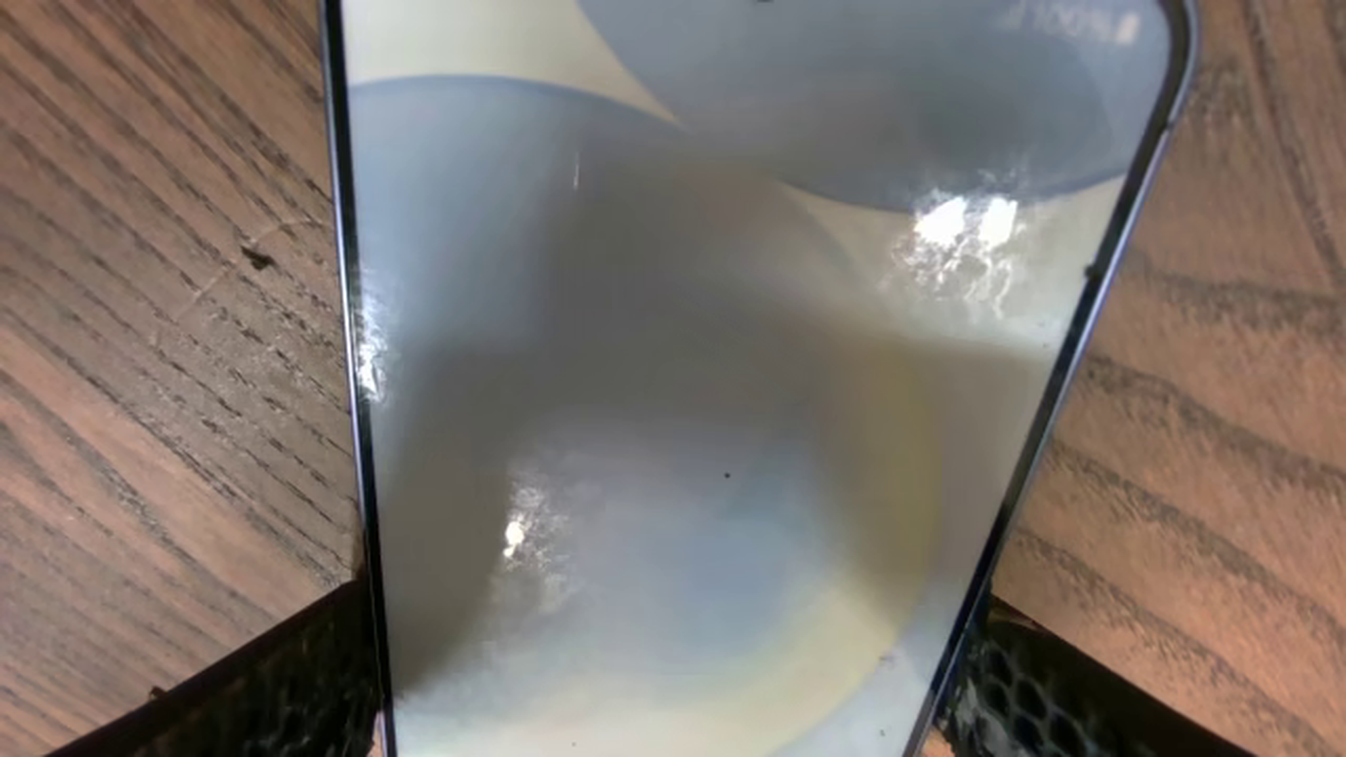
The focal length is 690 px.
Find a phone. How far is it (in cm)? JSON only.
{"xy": [737, 223], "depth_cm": 7.2}
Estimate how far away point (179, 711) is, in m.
0.06
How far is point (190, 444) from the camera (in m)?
0.09
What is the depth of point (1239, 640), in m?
0.10
